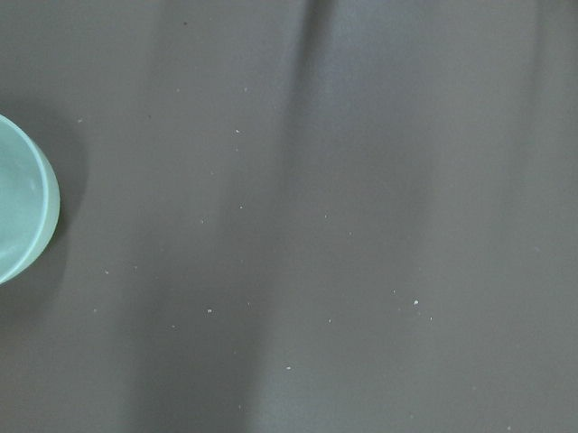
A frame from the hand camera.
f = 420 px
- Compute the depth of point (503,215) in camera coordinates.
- 348 millimetres
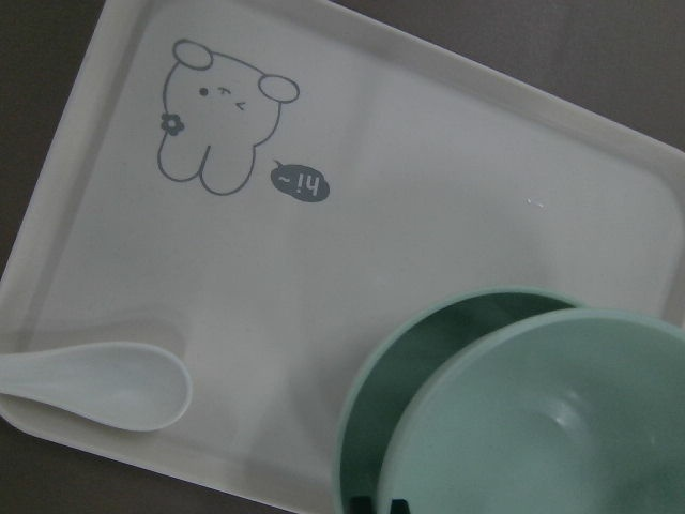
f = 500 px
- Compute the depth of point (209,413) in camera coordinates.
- 228 millimetres
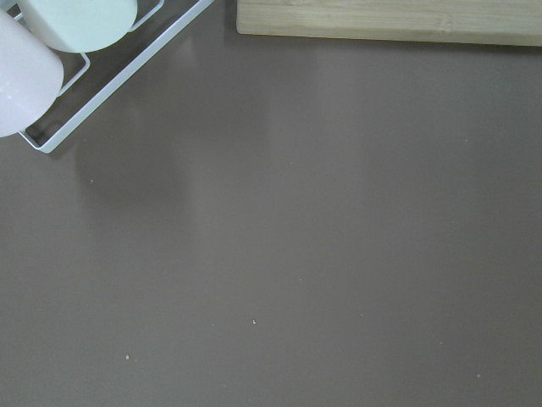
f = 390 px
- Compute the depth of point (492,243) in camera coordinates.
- 345 millimetres
